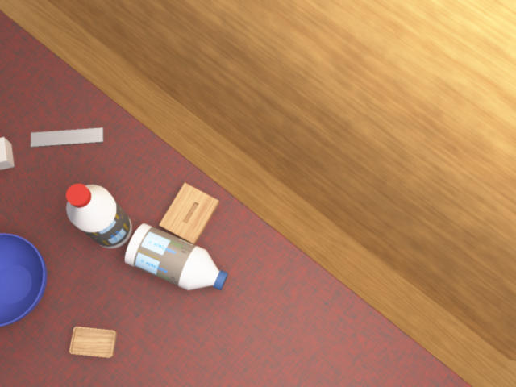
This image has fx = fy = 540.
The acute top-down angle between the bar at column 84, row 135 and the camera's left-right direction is 5°.
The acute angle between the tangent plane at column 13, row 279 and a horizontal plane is 0°.
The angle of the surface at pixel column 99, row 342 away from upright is 90°.
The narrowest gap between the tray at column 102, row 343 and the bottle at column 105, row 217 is 5 inches.
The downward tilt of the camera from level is 73°.
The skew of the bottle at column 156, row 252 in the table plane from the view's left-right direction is 23°.
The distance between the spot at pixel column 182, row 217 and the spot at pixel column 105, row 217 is 6 inches.
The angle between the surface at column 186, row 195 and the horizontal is 0°.
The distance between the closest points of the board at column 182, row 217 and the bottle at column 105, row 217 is 2 inches.
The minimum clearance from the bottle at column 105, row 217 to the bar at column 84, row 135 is 5 inches.
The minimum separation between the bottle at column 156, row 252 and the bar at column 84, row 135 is 7 inches.
